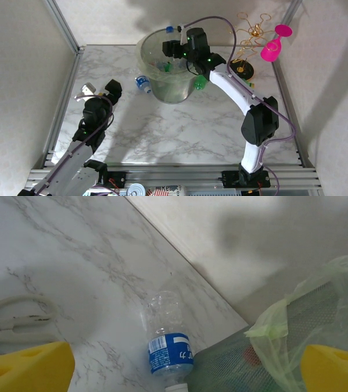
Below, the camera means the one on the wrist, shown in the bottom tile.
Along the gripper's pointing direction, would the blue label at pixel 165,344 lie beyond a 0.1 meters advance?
yes

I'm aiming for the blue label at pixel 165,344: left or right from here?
left

